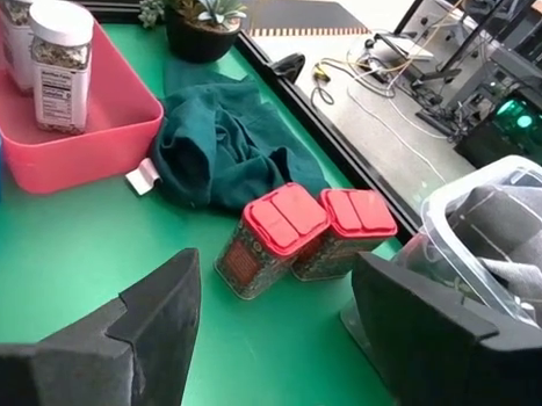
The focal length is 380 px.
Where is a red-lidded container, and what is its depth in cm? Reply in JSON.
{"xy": [284, 217], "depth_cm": 28.2}
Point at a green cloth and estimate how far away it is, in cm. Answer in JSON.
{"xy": [229, 153], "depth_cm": 37.4}
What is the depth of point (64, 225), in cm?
30.5
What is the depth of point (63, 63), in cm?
30.4
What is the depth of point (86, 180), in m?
0.332
